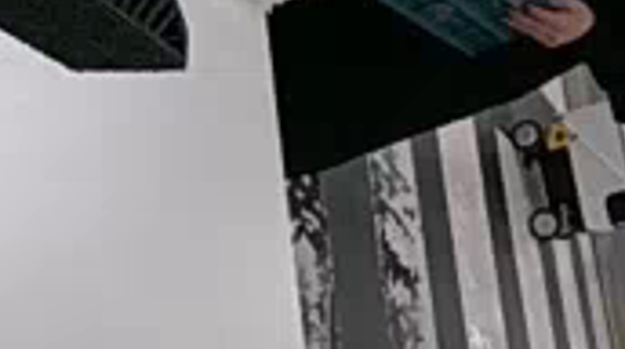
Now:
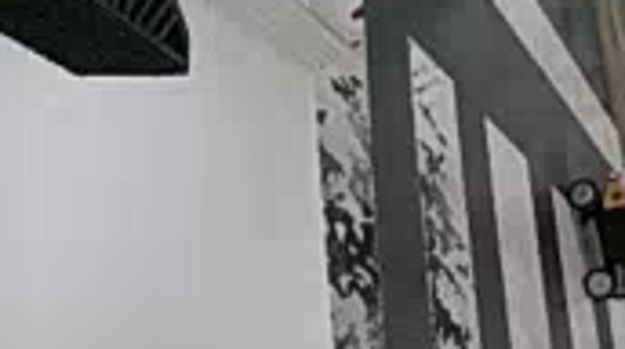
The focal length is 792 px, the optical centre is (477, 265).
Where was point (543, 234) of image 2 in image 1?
[488, 176]
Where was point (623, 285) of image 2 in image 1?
[567, 225]
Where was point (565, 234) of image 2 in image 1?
[509, 176]
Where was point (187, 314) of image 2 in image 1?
[156, 253]
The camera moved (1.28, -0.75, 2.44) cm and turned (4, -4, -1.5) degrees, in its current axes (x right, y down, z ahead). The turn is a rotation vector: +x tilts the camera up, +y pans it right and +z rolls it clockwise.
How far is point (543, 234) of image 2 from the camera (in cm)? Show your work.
Match in image 1: (488, 176)
Lens distortion: small
Corrected for the turn = (488, 176) rotated by (-4, 4, 1.5) degrees = (545, 232)
Disparity in x = 545 - 543 = 2 px, too small to triangulate
Estimated depth ≈ 410.9 cm
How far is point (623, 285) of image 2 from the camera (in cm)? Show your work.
Match in image 1: (567, 225)
Lens distortion: small
Corrected for the turn = (567, 225) rotated by (-4, 4, 1.5) degrees = (624, 283)
Disparity in y = 283 - 285 = -2 px, too small to triangulate
Estimated depth ≈ 468.2 cm
